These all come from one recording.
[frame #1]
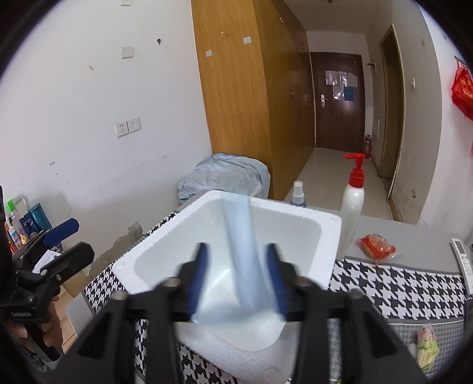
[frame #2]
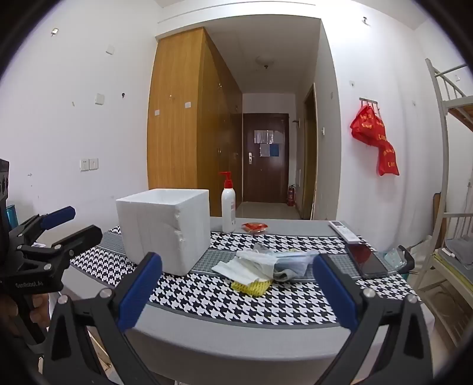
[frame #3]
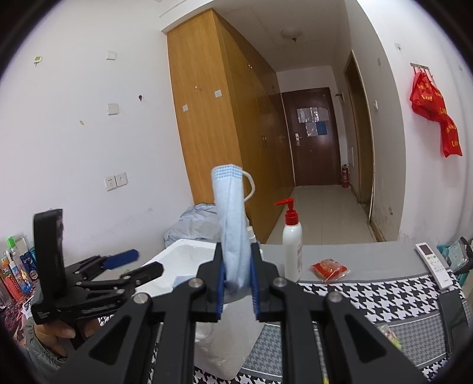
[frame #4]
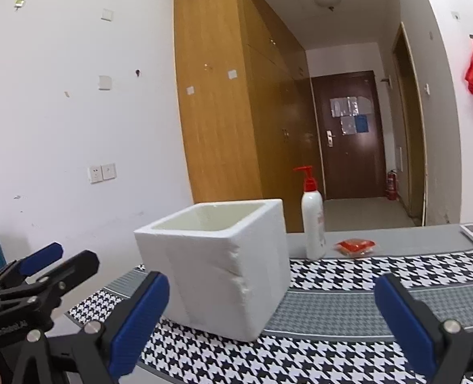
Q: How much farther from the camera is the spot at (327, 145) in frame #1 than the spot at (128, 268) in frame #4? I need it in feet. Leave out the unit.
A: 6.3
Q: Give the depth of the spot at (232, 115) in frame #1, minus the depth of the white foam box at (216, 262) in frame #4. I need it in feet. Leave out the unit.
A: 3.5
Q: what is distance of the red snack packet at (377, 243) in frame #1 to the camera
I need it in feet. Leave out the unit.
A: 0.9
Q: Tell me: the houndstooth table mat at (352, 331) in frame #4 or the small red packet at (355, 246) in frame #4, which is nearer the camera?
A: houndstooth table mat
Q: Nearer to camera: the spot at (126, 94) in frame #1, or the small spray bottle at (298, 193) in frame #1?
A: small spray bottle at (298, 193) in frame #1
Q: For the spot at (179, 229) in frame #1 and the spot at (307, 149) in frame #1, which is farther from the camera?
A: spot at (307, 149) in frame #1
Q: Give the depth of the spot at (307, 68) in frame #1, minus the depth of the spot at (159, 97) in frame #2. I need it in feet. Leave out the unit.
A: 2.4
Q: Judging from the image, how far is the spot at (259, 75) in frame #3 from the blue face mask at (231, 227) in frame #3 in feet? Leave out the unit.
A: 8.4
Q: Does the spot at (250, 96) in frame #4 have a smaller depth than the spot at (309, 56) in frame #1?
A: Yes.
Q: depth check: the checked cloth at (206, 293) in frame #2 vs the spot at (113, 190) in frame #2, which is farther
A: spot at (113, 190) in frame #2
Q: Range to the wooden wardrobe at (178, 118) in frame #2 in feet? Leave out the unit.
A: 5.1
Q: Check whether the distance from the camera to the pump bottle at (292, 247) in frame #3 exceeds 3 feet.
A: No.
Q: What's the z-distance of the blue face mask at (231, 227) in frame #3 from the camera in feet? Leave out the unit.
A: 0.3
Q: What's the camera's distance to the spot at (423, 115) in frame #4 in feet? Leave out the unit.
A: 5.0
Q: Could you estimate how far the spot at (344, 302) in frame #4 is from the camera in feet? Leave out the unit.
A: 1.1
